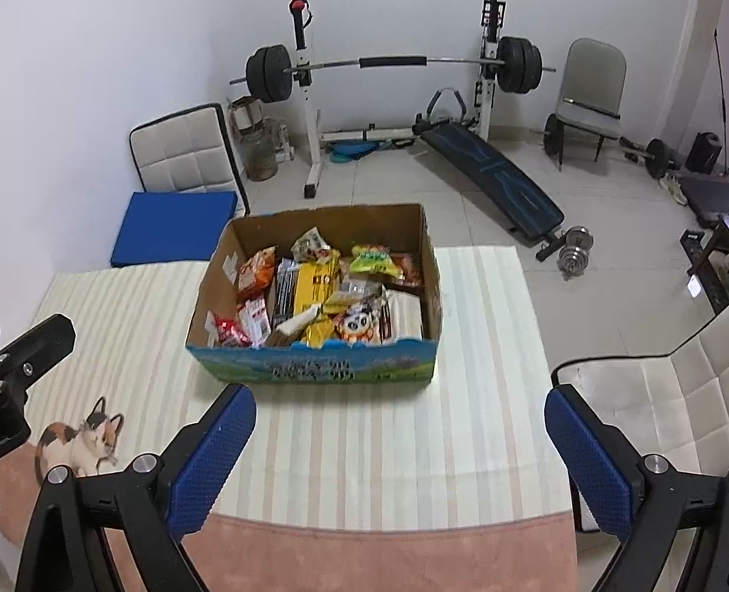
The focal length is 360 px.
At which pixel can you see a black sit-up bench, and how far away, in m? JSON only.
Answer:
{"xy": [495, 178], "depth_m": 1.554}

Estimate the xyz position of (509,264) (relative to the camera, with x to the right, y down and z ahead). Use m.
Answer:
(0.260, -0.056, 0.610)

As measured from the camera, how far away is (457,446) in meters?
0.437

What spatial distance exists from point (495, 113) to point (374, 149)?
0.814 metres

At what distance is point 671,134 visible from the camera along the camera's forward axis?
1.696 metres

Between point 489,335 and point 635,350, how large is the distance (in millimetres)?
1089

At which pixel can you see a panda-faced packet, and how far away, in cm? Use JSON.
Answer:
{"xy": [356, 324], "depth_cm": 52.0}

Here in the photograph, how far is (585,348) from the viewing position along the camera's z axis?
3.880ft

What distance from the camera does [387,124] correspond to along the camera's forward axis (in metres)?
2.068

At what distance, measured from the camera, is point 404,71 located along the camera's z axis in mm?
1760

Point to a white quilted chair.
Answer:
(704, 385)

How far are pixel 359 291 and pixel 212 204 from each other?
2.756 ft

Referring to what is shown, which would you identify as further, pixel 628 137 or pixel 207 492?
pixel 628 137

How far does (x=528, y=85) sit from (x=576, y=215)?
726mm

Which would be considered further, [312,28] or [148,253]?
[312,28]

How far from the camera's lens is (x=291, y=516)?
1.321ft

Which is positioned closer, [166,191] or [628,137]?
[166,191]

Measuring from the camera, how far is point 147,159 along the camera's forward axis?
1.084m

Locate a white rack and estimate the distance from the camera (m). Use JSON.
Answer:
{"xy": [311, 125], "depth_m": 1.915}

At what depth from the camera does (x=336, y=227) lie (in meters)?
0.603

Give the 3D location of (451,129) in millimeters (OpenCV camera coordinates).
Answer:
(467, -918, 1801)
